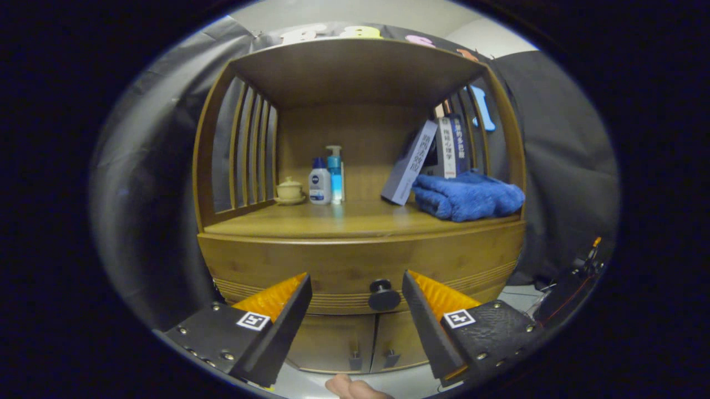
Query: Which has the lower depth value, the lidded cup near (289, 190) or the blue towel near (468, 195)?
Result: the blue towel
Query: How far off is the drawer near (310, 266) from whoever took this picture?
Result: 20.5 cm
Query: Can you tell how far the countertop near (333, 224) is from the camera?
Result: 25.3 cm
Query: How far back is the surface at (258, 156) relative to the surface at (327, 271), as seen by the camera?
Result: 19.3 cm
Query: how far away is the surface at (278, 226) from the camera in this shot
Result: 24.1 cm
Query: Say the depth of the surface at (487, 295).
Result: 23.2 cm
